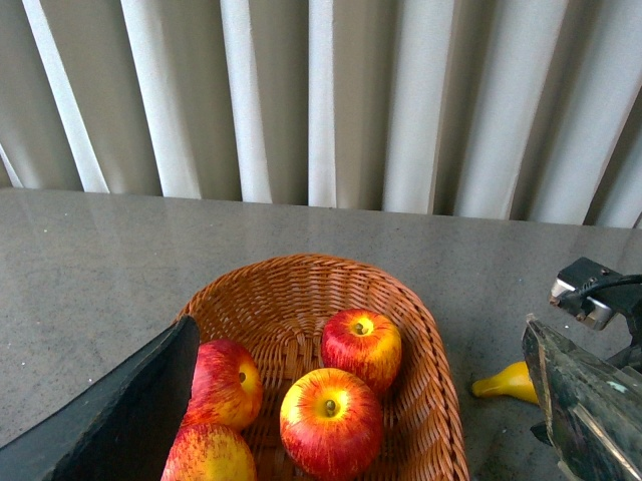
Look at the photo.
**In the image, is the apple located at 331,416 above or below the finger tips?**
Below

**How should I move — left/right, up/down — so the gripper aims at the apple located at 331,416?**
Left by 0.001 m and down by 0.163 m

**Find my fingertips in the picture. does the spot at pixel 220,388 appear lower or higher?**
Lower

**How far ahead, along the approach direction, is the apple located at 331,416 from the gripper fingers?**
0.097 m

